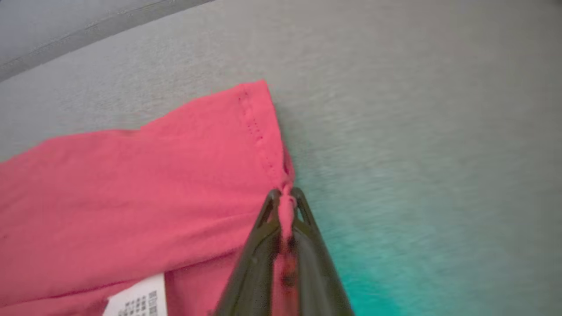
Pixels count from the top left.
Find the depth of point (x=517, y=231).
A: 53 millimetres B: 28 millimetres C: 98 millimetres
C
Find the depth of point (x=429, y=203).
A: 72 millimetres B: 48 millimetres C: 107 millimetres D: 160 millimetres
C
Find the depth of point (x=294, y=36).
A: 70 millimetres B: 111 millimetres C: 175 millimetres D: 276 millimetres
C
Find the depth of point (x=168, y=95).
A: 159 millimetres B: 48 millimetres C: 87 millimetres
A
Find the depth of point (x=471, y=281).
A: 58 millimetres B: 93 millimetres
B
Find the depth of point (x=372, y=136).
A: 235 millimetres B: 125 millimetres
B
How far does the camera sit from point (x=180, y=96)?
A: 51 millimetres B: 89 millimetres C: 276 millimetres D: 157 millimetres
D
